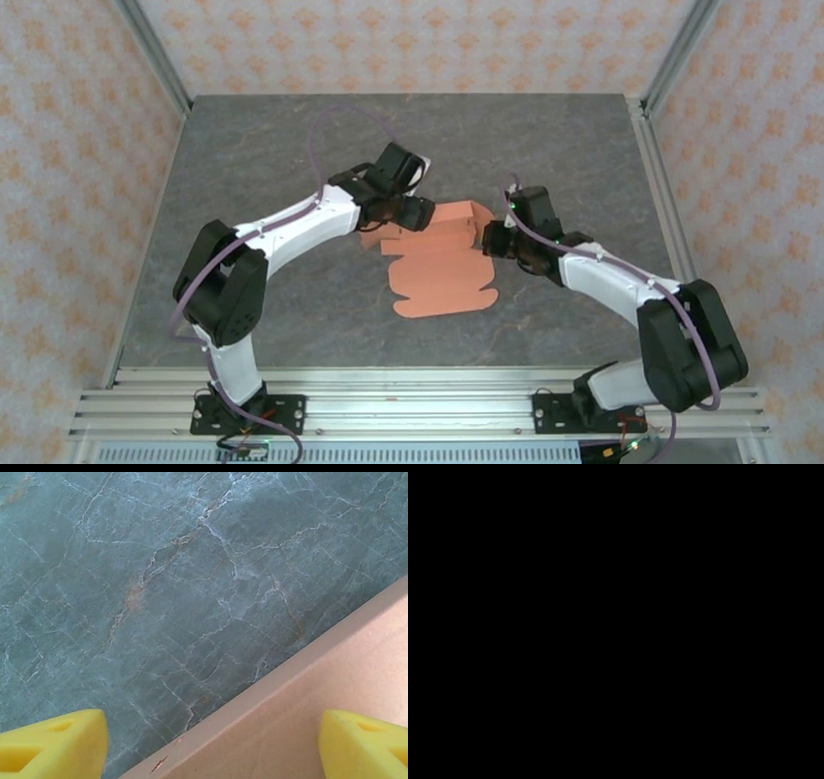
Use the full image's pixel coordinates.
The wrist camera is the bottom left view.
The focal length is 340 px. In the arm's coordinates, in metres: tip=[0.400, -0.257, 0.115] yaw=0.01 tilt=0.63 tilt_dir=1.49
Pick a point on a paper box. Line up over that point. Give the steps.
Paper box: pixel (384, 668)
Going straight down, the gripper lands at: (212, 726)
Error right in the picture ≈ 0.049 m
Error up in the picture ≈ 0.015 m
Picture right, in the arm's axes = (cos(yaw), sin(yaw)) = (cos(0.01), sin(0.01)) = (1.000, 0.010)
Picture up, in the arm's axes = (-sin(yaw), cos(yaw)) = (-0.010, 1.000)
Move = error right × picture right + error up × picture up = 0.049 × (1.000, 0.010) + 0.015 × (-0.010, 1.000) = (0.049, 0.015) m
Goal = tip + move = (0.400, -0.257) + (0.049, 0.015) = (0.449, -0.242) m
Length of the move = √(0.049² + 0.015²) = 0.051 m
Lined up before moving (within 0.02 m)? 0.051 ≥ 0.02, so no
